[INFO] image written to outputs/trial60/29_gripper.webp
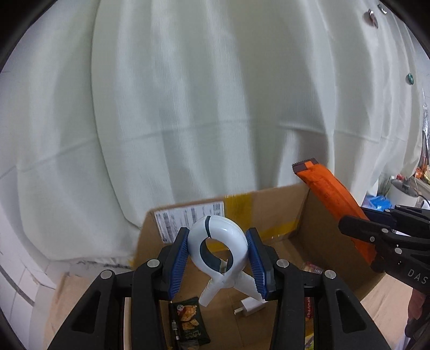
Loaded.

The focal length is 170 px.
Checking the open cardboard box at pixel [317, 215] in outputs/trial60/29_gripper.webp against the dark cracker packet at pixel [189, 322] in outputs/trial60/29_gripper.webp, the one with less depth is the dark cracker packet.
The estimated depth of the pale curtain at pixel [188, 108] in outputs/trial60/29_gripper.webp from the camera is 9 in.
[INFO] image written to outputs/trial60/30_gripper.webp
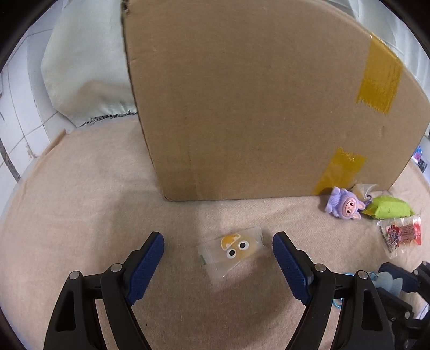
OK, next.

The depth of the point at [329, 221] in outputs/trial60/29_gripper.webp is 10 in.
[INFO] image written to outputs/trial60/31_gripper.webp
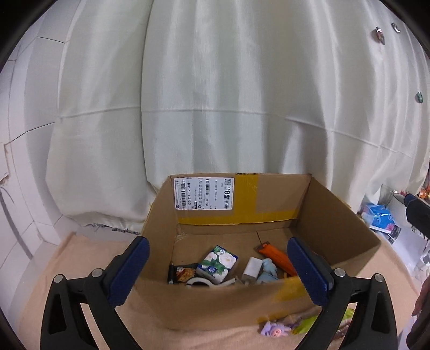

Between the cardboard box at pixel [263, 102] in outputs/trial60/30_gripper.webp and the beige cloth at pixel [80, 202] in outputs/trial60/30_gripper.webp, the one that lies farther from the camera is the beige cloth.
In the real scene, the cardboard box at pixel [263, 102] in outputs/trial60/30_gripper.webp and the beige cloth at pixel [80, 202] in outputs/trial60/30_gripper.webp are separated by 8 in, point to point.
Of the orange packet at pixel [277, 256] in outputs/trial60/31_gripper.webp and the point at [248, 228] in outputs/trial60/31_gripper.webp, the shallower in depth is the orange packet at pixel [277, 256] in outputs/trial60/31_gripper.webp.
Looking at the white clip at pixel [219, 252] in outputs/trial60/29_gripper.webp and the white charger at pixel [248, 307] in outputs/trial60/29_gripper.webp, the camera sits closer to the white charger.
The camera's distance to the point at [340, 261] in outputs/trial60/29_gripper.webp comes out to 9 in.
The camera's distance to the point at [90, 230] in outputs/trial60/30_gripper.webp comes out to 5 in.
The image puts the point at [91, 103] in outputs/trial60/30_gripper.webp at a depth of 10 in.
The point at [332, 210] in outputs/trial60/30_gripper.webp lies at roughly 5 in from the camera.
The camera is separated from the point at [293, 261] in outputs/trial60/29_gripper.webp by 13 in.
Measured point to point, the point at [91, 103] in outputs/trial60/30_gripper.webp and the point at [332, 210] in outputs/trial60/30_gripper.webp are 18 in apart.
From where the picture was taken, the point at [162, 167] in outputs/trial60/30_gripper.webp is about 5 in away.
